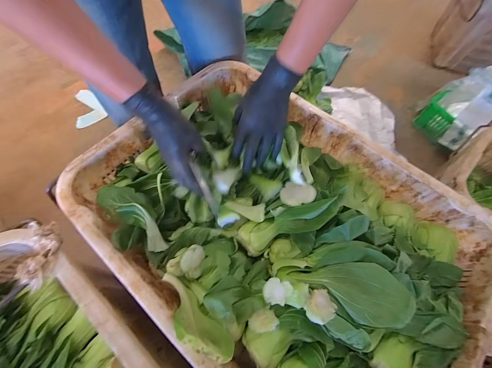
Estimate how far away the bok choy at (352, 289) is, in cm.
35.0
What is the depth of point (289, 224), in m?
0.37
